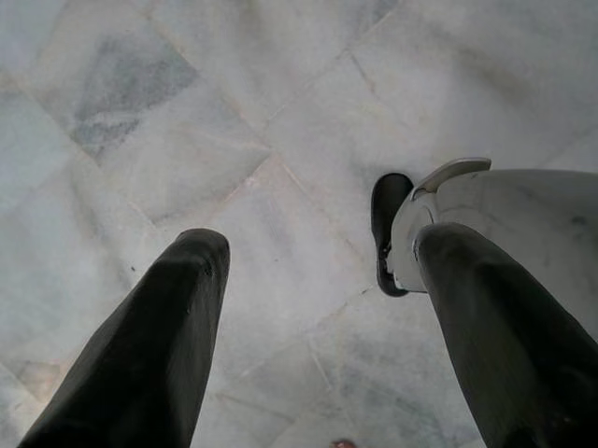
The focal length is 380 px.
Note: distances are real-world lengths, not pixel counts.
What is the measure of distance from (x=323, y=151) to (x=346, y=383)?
0.387 meters

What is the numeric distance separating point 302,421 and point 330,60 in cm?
60.1

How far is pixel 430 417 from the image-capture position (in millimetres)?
626

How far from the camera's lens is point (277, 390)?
659 mm

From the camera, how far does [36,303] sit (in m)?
0.700

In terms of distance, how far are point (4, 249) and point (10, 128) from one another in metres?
0.221

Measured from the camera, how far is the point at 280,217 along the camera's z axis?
622mm

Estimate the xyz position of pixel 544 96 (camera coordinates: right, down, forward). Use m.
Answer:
(0.349, -0.187, 0.551)

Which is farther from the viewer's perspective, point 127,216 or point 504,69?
point 127,216

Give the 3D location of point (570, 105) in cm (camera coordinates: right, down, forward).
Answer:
(38.5, -17.3, 54.8)

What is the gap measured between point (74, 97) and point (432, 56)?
23.01 inches

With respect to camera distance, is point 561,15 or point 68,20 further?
point 68,20

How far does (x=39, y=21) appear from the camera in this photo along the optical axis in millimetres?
627

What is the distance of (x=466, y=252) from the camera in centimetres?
8.3

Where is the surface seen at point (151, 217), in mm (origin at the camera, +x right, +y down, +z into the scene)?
(-260, -11, 649)

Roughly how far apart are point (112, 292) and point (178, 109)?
344mm

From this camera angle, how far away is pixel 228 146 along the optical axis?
0.617m

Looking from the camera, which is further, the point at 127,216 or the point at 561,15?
the point at 127,216

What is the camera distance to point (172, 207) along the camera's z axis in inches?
25.29

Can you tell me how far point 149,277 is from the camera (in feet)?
0.237

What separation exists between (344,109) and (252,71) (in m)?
0.156
